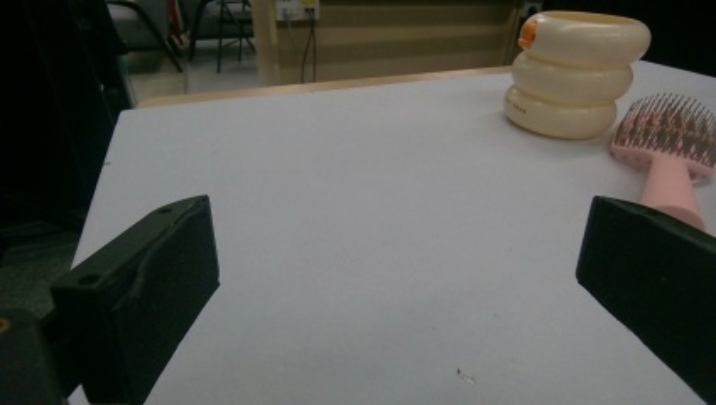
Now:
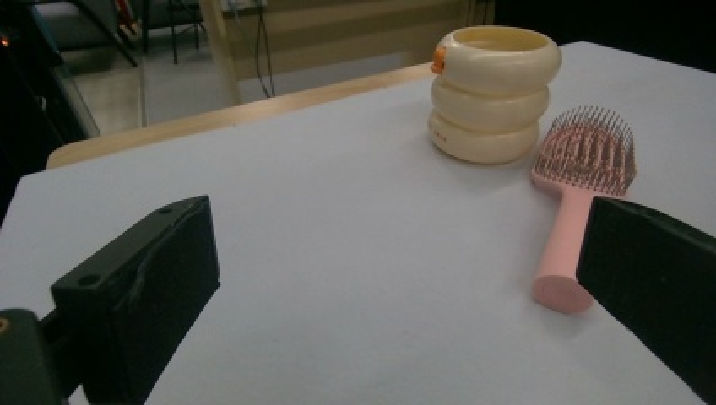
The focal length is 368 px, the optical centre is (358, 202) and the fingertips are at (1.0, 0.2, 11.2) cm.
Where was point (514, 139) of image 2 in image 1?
[594, 114]
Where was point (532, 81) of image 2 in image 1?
[620, 56]
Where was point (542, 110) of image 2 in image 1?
[624, 90]
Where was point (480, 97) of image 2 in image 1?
[566, 68]
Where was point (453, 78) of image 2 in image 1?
[541, 50]
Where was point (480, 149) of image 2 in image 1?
[561, 121]
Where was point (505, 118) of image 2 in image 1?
[589, 92]
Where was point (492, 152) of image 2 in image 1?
[572, 126]
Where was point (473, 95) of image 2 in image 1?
[559, 66]
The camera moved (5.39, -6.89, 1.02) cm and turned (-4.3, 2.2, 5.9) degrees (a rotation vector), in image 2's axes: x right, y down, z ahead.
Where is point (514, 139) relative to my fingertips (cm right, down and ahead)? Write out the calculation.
In image 1: (594, 114)
Lens distortion: small
Corrected for the turn = (594, 114) rotated by (4.3, -2.2, -5.9) degrees = (568, 63)
Shift in y = 63 - 139 = -76 px
Pixels from centre = 63 - 202 = -139 px
Depth = (focal length * move down - pixels from centre * move ahead) / shift = (368 * (-6.89) - (-139) * 1.02) / (-76) = (-2535.52 - (-141.78)) / (-76) = -2393.74 / (-76) = 31.5 cm
Right of the camera = (x - centre x) * depth / focal length = (514 - 358) * 31.5 / 368 = 13.4 cm
Down from the camera = (y - centre y) * depth / focal length = (139 - 202) * 31.5 / 368 = -5.4 cm
Offset = (right, down, depth) - fingertips = (13.4, -5.4, 31.5) - (1.0, 0.2, 11.2) = (12.4, -5.6, 20.3) cm
Is that point where the fingertips would close? no
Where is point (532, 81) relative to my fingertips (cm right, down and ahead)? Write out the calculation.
In image 1: (620, 56)
Lens distortion: small
Corrected for the turn = (620, 56) rotated by (4.3, -2.2, -5.9) degrees = (590, 1)
Shift in y = 1 - 81 = -80 px
Pixels from centre = 1 - 202 = -201 px
Depth = (focal length * move down - pixels from centre * move ahead) / shift = (368 * (-6.89) - (-201) * 1.02) / (-80) = (-2535.52 - (-205.02)) / (-80) = -2330.5 / (-80) = 29.1 cm
Right of the camera ~ 14.0 cm
Down from the camera ~ -9.7 cm
Offset = (right, down, depth) - fingertips = (14.0, -9.7, 29.1) - (1.0, 0.2, 11.2) = (13.0, -9.9, 17.9) cm
Is that point where the fingertips would close? no
